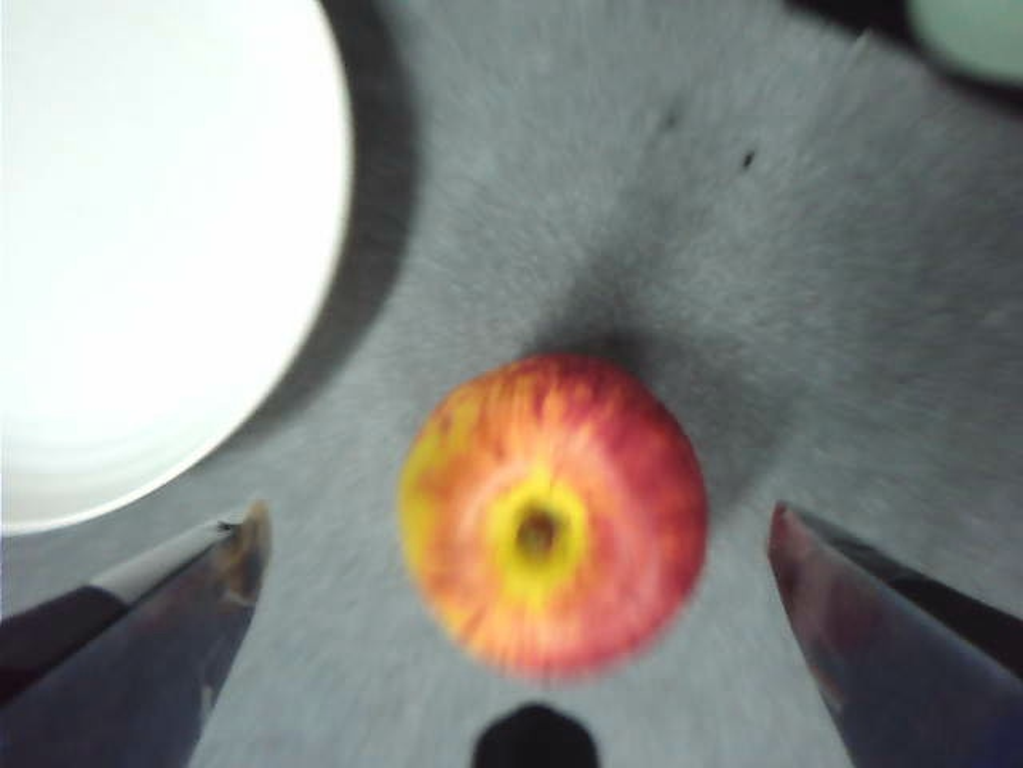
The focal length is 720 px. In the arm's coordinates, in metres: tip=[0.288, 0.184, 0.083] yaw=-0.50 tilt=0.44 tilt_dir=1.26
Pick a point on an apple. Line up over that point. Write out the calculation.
Apple: at (552, 512)
Spot straight below the gripper: (529, 512)
Gap right in the image ≈ 0.004 m
Gap up in the image ≈ 0.000 m
Image right, in the arm's axes = (cos(yaw), sin(yaw)) = (cos(-0.50), sin(-0.50)) = (0.878, -0.479)
Image up, in the arm's axes = (-sin(yaw), cos(yaw)) = (0.479, 0.878)
Move = gap right × image right + gap up × image up = 0.004 × (0.878, -0.479) + 0.000 × (0.479, 0.878) = (0.004, -0.002) m
Goal = tip + move = (0.288, 0.184) + (0.004, -0.002) = (0.292, 0.182) m
Distance to move = √(0.004² + (-0.002)²) = 0.004 m
Lined up before moving (within 0.02 m)? 0.004 < 0.02, so yes
